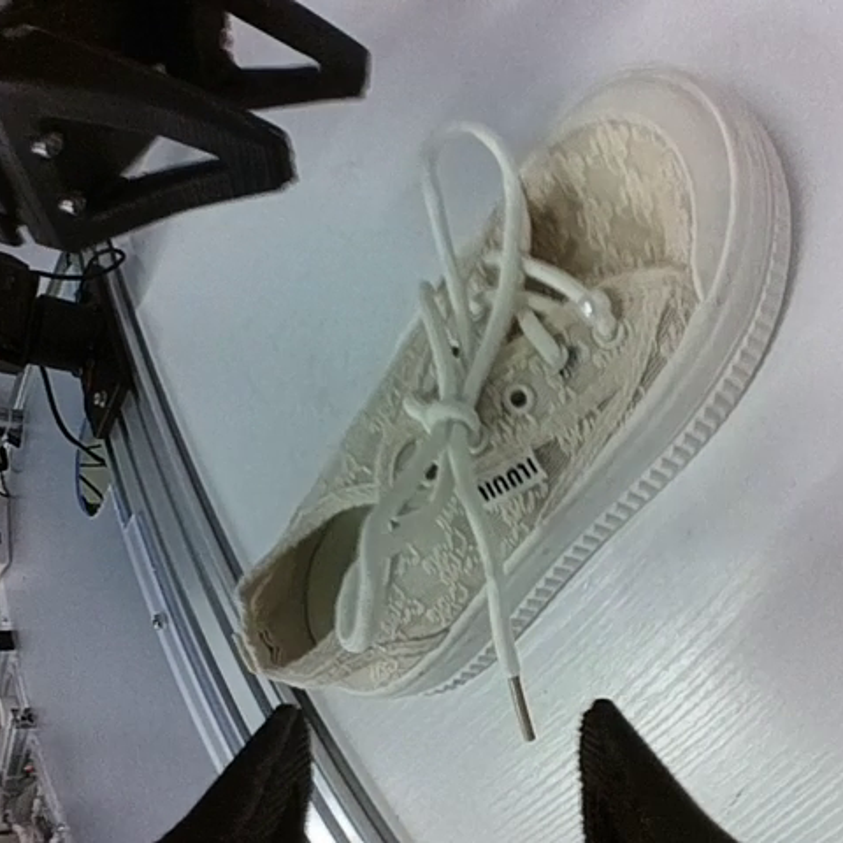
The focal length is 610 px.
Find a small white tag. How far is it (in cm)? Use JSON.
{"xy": [499, 487], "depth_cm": 16.2}
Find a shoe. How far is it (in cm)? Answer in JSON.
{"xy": [585, 346], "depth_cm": 16.1}
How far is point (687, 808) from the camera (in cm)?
6.0
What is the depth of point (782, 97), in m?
0.176
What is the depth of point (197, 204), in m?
0.137
